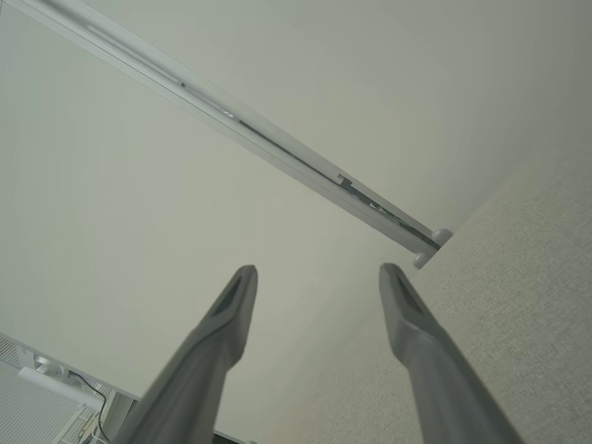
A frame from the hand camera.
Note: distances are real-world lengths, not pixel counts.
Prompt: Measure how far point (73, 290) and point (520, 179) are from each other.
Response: 44.5 inches

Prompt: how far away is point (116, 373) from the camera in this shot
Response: 40.8 inches

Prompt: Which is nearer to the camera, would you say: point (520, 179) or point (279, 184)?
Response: point (520, 179)

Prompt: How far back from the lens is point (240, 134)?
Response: 26.9 inches

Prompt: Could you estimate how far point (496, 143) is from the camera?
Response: 23.6 inches

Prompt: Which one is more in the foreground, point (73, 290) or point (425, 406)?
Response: point (425, 406)

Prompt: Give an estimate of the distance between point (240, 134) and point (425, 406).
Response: 26.6 inches

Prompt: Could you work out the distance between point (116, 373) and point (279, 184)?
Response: 35.7 inches

